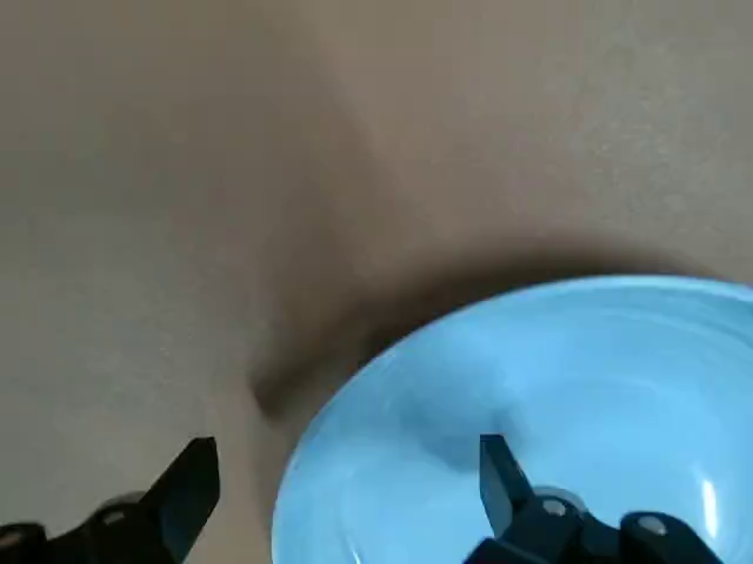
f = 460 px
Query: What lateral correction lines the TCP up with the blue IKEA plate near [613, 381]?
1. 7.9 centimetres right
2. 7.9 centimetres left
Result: 1. 7.9 centimetres right
